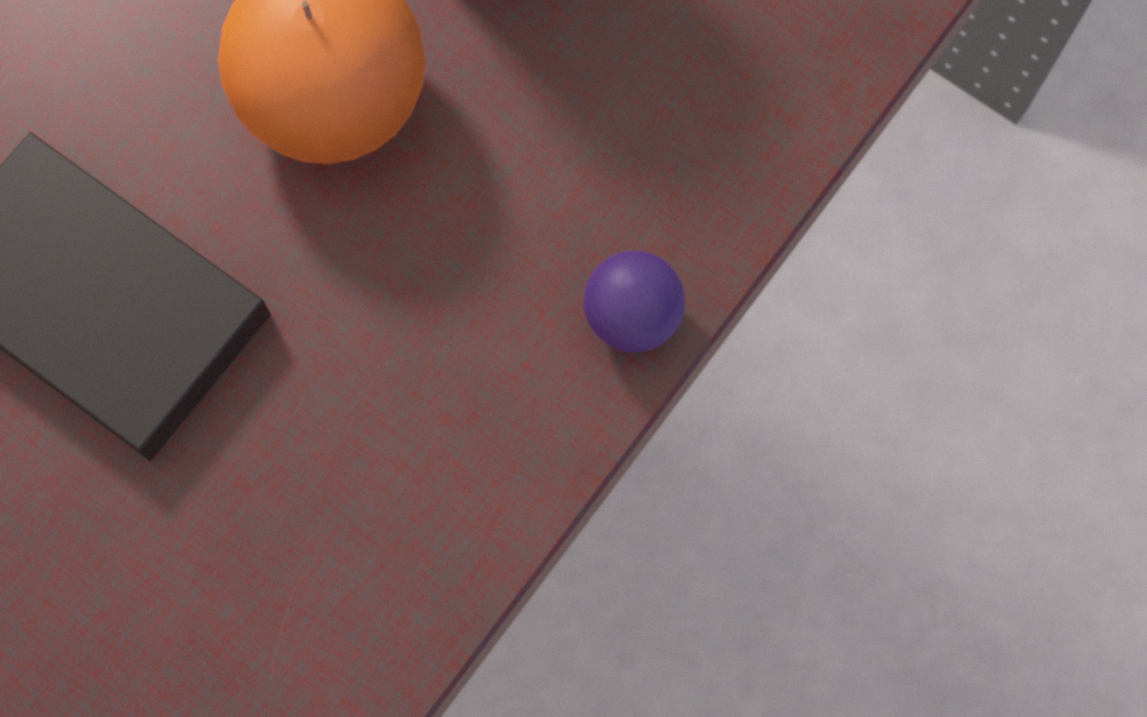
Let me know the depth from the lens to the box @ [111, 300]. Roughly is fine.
27 inches
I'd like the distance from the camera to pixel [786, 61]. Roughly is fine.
29 inches
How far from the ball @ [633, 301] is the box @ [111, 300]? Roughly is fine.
8 inches
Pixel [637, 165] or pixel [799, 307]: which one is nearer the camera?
pixel [637, 165]
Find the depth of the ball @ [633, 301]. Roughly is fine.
26 inches
